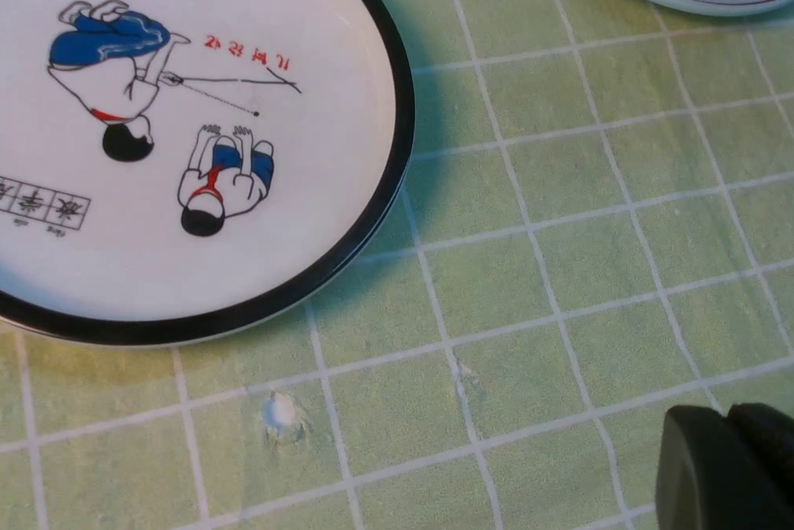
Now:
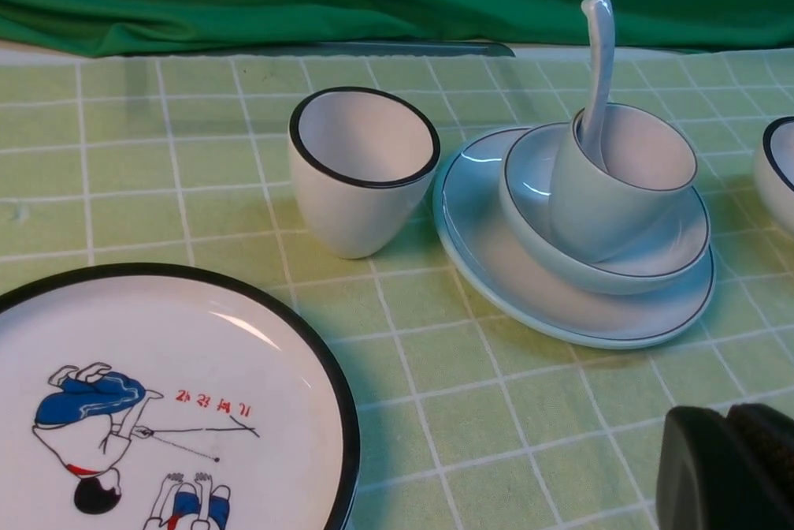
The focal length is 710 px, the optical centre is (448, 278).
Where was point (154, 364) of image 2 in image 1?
[176, 5]
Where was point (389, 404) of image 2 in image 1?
[446, 68]
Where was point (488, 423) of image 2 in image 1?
[557, 96]
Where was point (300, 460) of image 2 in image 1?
[348, 120]
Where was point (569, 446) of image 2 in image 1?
[646, 124]
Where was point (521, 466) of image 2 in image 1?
[591, 143]
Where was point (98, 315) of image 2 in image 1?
out of view
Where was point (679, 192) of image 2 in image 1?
out of view
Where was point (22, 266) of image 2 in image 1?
out of view
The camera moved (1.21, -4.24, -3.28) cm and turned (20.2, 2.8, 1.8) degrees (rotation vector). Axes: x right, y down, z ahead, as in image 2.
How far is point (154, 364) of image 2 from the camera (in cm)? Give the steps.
Same point in image 1: (176, 5)
Lens distortion: small
With the camera's turn undone = (176, 5) rotated by (-20.2, -2.8, -1.8) degrees = (150, 274)
Disparity in y = 274 - 364 = -90 px
Pixels from centre = 274 - 278 = -4 px
Depth = (focal length * move down - pixels from centre * move ahead) / disparity = (710 * (-4.24) - (-4) * (-3.28)) / (-90) = (-3010.4 - 13.12) / (-90) = -3023.52 / (-90) = 33.6 cm
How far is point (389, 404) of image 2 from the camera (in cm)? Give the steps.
Same point in image 1: (446, 68)
Lens distortion: small
With the camera's turn undone = (446, 68) rotated by (-20.2, -2.8, -1.8) degrees = (409, 325)
Disparity in y = 325 - 404 = -79 px
Pixels from centre = 325 - 278 = 47 px
Depth = (focal length * move down - pixels from centre * move ahead) / disparity = (710 * (-4.24) - 47 * (-3.28)) / (-79) = (-3010.4 - (-154.16)) / (-79) = -2856.24 / (-79) = 36.2 cm
